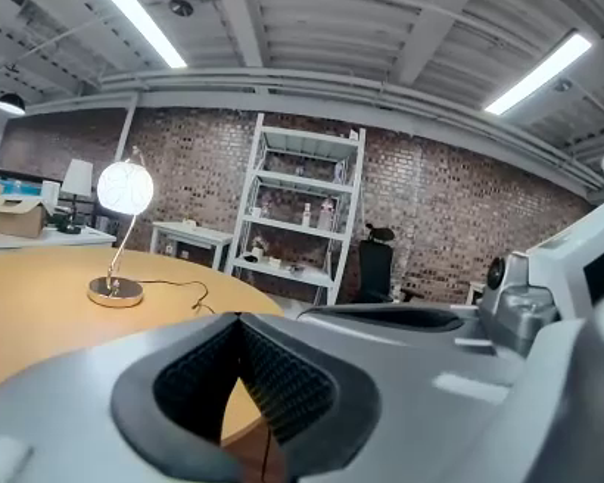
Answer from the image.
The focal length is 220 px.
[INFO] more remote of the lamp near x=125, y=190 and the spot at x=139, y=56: the spot at x=139, y=56
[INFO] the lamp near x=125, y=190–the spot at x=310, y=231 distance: 5 ft
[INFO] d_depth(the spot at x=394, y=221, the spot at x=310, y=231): 2 ft
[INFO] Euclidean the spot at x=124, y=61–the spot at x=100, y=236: 9 ft
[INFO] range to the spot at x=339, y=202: 8 ft
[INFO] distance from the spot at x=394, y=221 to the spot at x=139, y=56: 13 ft
